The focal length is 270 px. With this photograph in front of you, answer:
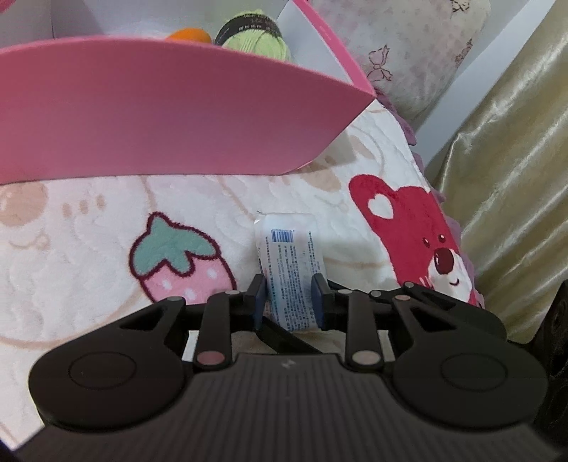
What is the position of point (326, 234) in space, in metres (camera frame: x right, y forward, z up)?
(0.035, 0.232, -0.013)

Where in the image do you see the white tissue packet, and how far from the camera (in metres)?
(289, 274), 0.160 metres

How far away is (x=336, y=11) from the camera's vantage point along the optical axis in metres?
0.29

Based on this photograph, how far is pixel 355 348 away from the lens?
0.07 meters

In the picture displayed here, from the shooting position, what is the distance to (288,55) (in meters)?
0.22

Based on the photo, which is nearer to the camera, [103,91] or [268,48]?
[103,91]

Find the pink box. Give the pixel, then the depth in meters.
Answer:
(170, 114), 0.131 meters

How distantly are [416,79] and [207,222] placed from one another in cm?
47.9

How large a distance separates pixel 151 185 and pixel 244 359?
0.516 feet

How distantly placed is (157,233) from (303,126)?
125 mm

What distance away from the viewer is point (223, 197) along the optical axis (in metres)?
0.20

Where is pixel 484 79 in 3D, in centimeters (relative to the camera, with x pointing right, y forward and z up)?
(64.2, 58.6, 45.4)

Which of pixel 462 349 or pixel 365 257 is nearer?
pixel 462 349

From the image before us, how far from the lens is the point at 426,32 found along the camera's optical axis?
1.099 ft

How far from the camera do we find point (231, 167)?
0.664 ft

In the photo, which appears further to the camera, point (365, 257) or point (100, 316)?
point (365, 257)

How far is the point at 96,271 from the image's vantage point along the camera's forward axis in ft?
0.43

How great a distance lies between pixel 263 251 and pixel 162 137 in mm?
95

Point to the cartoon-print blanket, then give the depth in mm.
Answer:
(82, 249), 132 mm

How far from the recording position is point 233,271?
0.586 feet
